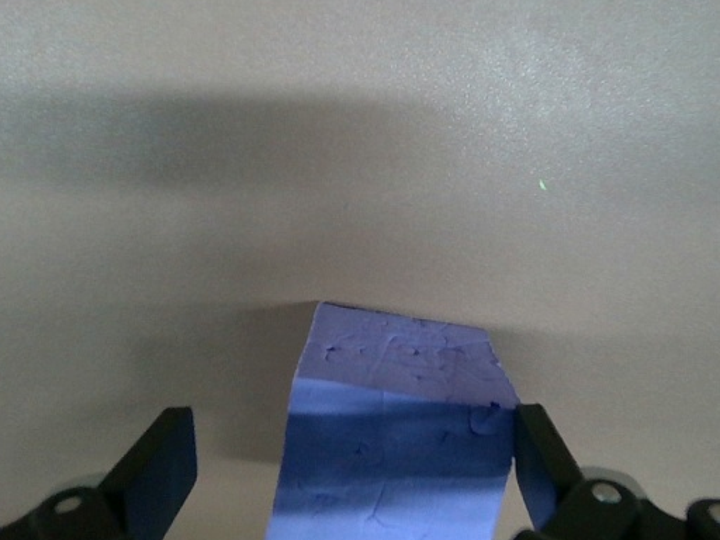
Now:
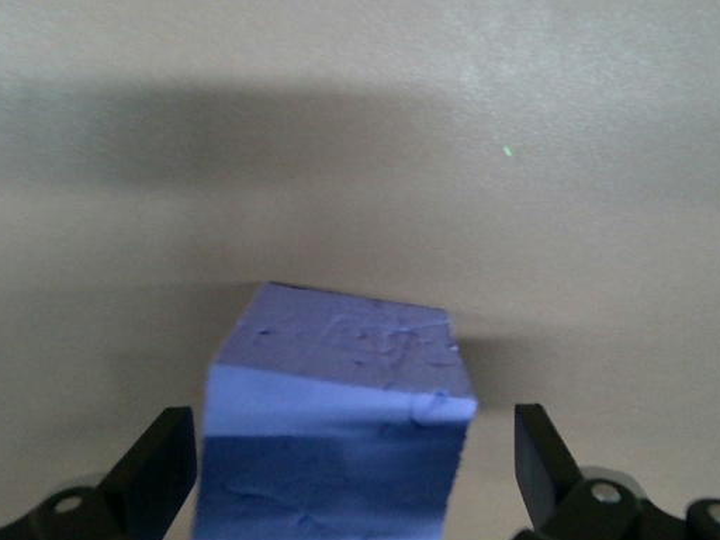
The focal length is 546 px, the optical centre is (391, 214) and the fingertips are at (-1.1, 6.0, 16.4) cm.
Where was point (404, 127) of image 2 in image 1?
[416, 138]
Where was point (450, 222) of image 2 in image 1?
[464, 231]
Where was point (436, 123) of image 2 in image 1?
[449, 133]
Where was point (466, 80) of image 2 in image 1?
[479, 93]
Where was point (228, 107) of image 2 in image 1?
[243, 115]
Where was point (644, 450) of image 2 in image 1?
[647, 449]
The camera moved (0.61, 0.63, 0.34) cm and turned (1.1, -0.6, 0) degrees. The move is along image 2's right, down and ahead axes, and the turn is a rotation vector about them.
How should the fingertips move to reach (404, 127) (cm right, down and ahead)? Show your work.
Match in image 1: (416, 138)
Lens distortion: small
With the camera's turn undone = (416, 138) rotated by (-1.1, 0.6, 0) degrees = (422, 149)
Parallax in y = 149 − 127 = 22 px
Pixels from centre = 149 − 214 = -65 px
Depth = (focal length × move down − pixels from centre × move ahead) ÷ parallax = (546 × 0.63 − (-65) × 0.34) ÷ 22 = (343.98 − (-22.1)) ÷ 22 = 366.08 ÷ 22 = 16.6 cm
Right of the camera = (x − centre x) × depth ÷ focal length = (404 − 391) × 16.6 ÷ 546 = 0.4 cm
Down from the camera = (y − centre y) × depth ÷ focal length = (127 − 214) × 16.6 ÷ 546 = -2.6 cm
Offset = (right, down, depth) − fingertips = (0.4, -2.6, 16.6) − (-1.1, 6.0, 16.4) = (1.5, -8.6, 0.2) cm
Between the fingers? no
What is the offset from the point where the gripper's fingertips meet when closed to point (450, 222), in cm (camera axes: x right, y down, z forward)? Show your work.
Match in image 1: (464, 231)
Lens distortion: small, but the point shifts too little to triangulate reliably
Depth ≈ 17.3 cm
Right of the camera = (x − centre x) × depth ÷ focal length = (450 − 391) × 17.3 ÷ 546 = 1.9 cm
Down from the camera = (y − centre y) × depth ÷ focal length = (222 − 214) × 17.3 ÷ 546 = 0.3 cm
Offset = (right, down, depth) − fingertips = (1.9, 0.3, 17.3) − (-1.1, 6.0, 16.4) = (3.0, -5.7, 0.9) cm
Between the fingers? no
